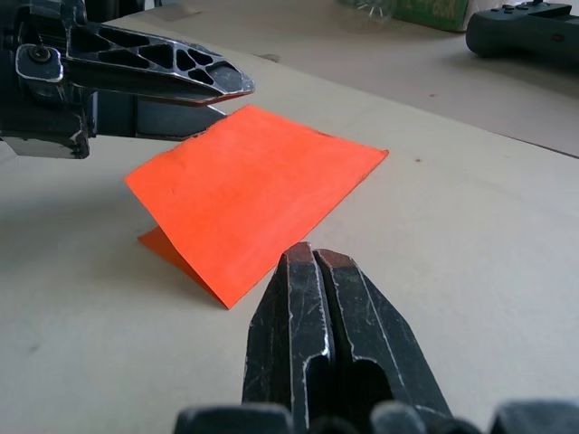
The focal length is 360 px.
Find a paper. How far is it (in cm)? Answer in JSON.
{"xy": [242, 190], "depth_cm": 18.3}
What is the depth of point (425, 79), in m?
0.305
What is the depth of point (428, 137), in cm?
23.7
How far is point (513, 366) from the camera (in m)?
0.123
